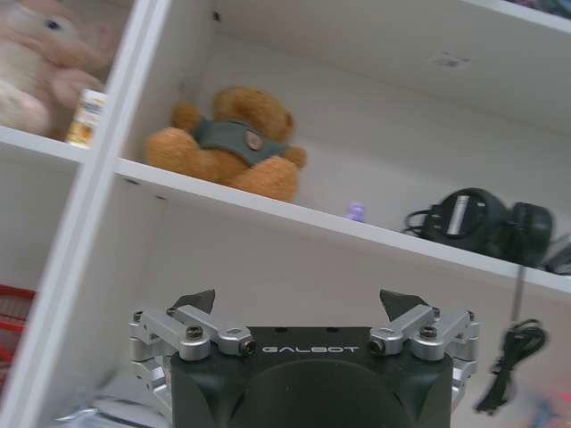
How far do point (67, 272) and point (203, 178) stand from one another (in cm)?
19.6

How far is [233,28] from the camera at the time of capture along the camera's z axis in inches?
25.33

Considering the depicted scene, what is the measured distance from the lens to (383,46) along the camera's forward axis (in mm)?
589

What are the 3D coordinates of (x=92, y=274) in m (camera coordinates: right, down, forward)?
(-0.226, 0.069, 0.417)

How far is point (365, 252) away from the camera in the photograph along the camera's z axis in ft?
2.075

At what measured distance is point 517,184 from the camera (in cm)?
69.2

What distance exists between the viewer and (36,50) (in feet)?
1.751

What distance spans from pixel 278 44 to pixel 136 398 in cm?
65.1

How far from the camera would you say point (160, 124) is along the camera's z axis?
20.02 inches

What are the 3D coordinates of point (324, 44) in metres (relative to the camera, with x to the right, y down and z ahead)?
(0.078, -0.309, 0.622)

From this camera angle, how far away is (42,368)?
1.238 ft

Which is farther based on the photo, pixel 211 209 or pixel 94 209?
pixel 211 209

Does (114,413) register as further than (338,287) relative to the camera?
No

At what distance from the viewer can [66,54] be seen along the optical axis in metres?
0.551

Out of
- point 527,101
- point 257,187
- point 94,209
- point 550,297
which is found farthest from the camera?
point 527,101

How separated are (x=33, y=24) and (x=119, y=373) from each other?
57.4 centimetres

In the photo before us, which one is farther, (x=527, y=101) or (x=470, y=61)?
(x=527, y=101)

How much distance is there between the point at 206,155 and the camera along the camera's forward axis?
19.02 inches

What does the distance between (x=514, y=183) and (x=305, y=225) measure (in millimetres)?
508

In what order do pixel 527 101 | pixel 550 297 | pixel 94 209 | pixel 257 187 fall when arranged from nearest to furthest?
pixel 94 209 → pixel 257 187 → pixel 550 297 → pixel 527 101

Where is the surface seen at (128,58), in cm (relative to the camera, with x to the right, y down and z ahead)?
(-18.4, -19.1, 41.8)

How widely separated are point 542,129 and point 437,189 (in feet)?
0.867

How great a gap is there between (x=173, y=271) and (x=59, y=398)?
255mm
